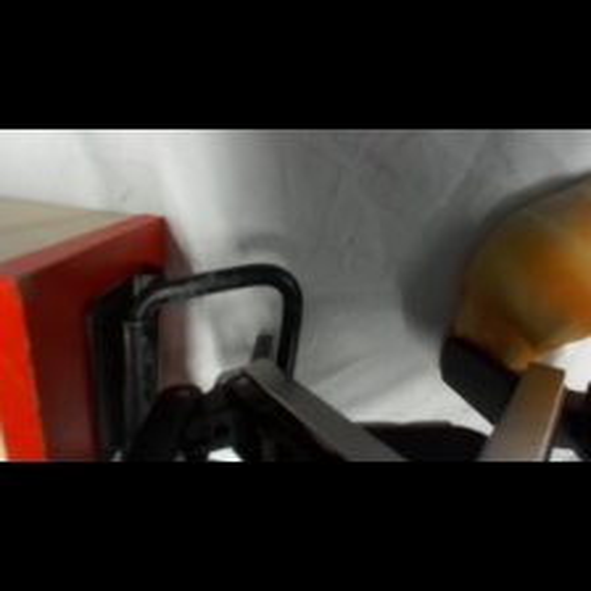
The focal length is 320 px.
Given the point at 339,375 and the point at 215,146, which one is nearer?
the point at 215,146

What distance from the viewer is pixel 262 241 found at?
14.0cm

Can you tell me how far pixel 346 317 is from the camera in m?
0.147

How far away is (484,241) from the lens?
12.9 centimetres

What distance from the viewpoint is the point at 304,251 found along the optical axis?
0.139 m

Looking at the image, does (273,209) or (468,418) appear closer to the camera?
(273,209)

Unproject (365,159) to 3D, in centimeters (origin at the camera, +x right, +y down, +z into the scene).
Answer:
(2.7, -5.5, 12.5)

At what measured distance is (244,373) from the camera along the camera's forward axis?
0.105 m

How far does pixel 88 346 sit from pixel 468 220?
142 mm

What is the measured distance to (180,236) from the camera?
14.2 cm

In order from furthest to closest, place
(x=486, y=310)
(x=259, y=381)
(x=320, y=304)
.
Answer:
(x=320, y=304)
(x=486, y=310)
(x=259, y=381)

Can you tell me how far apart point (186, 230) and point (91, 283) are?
0.187 feet

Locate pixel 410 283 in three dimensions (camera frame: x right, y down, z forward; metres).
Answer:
(0.050, -0.007, 0.139)

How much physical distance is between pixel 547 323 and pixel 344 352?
3.11 inches

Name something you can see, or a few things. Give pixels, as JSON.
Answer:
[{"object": "dark wire handle", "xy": [236, 312]}, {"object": "rounded amber mass", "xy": [528, 283]}]

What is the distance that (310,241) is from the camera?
13.8 centimetres

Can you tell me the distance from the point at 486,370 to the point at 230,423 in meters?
0.091

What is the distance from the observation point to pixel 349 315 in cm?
14.7
